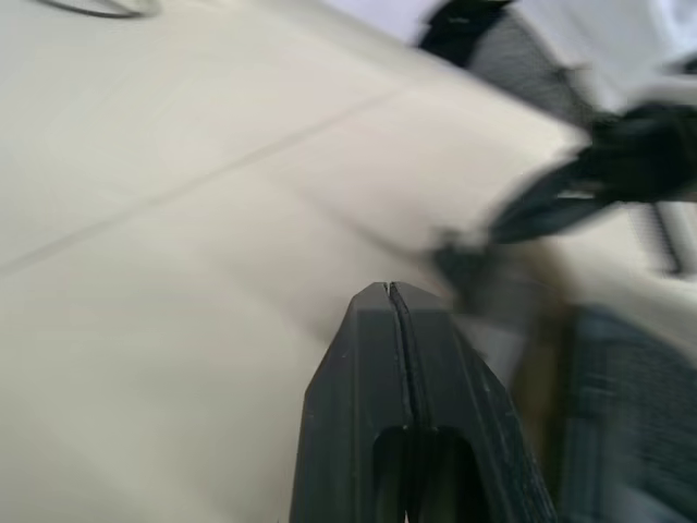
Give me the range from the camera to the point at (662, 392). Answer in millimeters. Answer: Approx. 227 millimeters.
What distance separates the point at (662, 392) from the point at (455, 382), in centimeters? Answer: Approx. 23.0 centimeters.
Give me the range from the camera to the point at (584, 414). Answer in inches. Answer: Approx. 7.8 inches.
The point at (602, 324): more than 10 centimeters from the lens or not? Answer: Yes.
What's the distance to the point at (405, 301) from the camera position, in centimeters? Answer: Approx. 7.8 centimeters.
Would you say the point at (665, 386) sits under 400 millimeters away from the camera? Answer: Yes.
